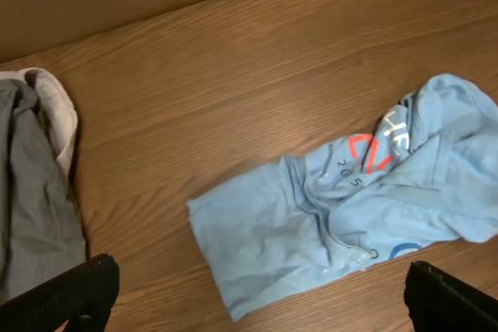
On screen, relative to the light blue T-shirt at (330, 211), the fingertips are lower.
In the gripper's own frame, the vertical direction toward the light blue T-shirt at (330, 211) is down.
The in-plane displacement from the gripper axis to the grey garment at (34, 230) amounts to 268 mm left and 151 mm down.
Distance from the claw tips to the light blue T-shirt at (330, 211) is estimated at 312 mm.
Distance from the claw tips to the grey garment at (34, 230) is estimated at 372 mm.
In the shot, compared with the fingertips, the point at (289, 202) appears higher.
